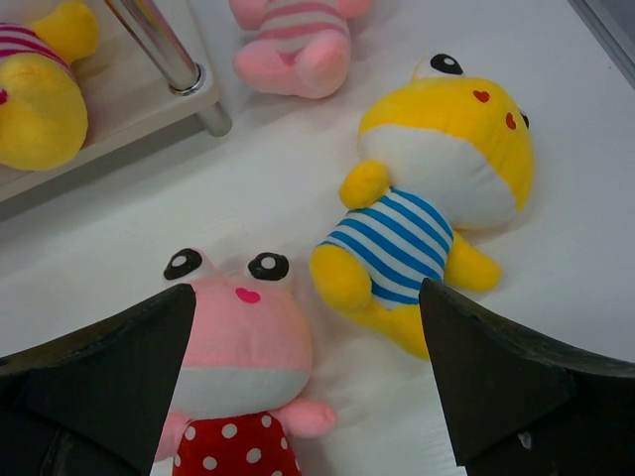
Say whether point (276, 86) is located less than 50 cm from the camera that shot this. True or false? True
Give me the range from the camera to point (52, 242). 35.5 cm
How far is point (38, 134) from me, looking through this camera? 25.3 cm
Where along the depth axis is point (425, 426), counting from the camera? 26.4 cm
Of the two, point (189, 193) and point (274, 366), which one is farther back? Point (189, 193)
